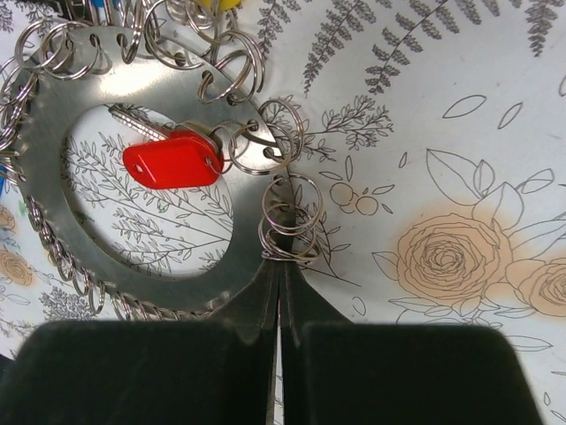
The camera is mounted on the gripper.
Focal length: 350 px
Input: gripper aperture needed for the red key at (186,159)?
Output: roughly 23 mm
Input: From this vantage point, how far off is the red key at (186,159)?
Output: Depth: 135 mm.
